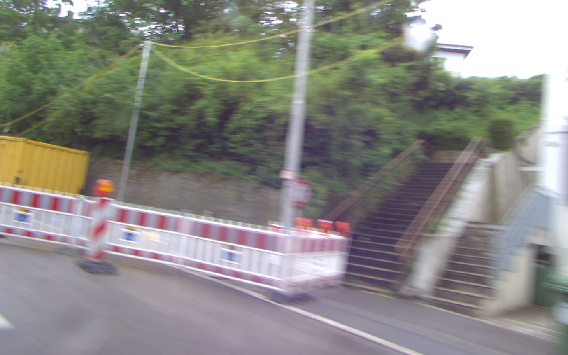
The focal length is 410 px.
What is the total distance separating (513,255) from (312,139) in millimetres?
5221

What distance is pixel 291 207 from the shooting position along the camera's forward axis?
9406mm

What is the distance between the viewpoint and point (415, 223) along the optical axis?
35.0ft

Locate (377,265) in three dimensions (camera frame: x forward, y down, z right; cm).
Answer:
(909, 192, 215)

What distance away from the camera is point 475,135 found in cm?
1728

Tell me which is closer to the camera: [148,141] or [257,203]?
[257,203]

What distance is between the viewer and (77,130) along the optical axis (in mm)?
15755

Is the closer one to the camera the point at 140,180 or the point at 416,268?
the point at 416,268

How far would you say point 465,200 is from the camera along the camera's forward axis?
37.4 ft

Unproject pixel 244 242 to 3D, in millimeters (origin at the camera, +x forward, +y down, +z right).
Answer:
(7017, 1082, -673)

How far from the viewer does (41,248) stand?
13.8 m

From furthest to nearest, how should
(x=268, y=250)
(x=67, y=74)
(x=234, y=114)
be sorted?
(x=67, y=74)
(x=234, y=114)
(x=268, y=250)

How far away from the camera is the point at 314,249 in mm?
7189

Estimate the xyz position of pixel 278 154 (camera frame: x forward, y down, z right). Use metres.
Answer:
(10.64, -0.57, -0.13)

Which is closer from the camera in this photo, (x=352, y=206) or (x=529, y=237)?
(x=529, y=237)

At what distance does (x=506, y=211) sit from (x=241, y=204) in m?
9.72

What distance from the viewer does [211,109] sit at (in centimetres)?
1257

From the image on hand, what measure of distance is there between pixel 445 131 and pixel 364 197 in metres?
7.76

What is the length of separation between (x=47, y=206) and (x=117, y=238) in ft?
7.98

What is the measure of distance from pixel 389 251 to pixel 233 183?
470 centimetres

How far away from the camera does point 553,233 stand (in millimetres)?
10074

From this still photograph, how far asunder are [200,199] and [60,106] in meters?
7.63

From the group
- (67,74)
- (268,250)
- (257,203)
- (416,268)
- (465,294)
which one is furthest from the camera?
(67,74)
